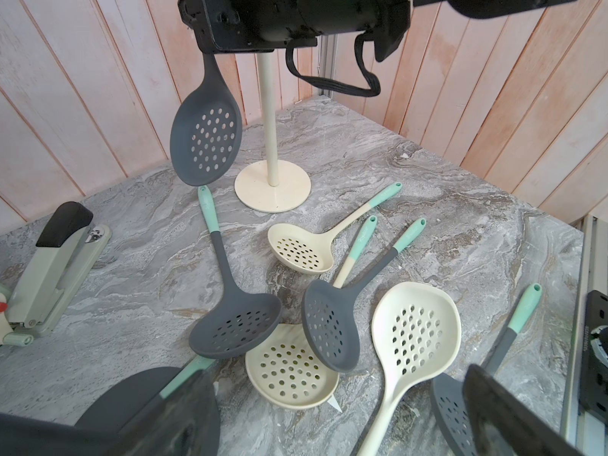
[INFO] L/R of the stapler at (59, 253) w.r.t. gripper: left
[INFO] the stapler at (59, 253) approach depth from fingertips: 198 mm
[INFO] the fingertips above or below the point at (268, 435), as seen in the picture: above
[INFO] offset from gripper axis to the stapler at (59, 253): 331 mm left, then 69 mm down
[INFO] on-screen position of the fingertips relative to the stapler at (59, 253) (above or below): below
